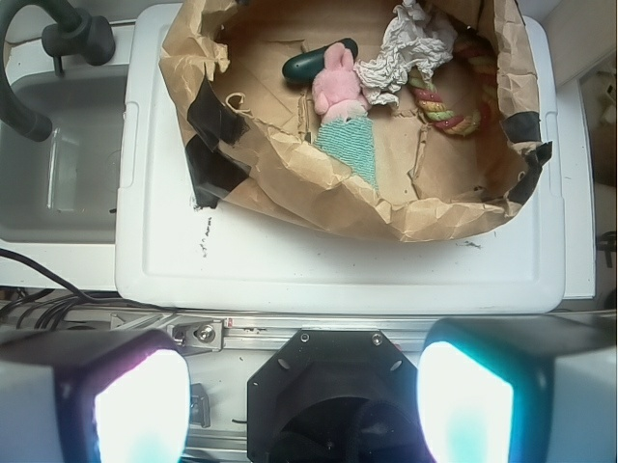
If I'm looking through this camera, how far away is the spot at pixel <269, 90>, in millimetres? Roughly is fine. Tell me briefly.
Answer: 278 mm from the camera.
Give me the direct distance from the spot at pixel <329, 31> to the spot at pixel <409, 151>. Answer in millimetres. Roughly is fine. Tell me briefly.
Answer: ~134 mm
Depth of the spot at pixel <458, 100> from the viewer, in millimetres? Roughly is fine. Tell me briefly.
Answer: It's roughly 269 mm from the lens.
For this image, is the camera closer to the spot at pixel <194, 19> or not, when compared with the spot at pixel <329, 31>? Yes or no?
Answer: yes
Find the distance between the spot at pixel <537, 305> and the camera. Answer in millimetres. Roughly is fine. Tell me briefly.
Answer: 276 mm, roughly.
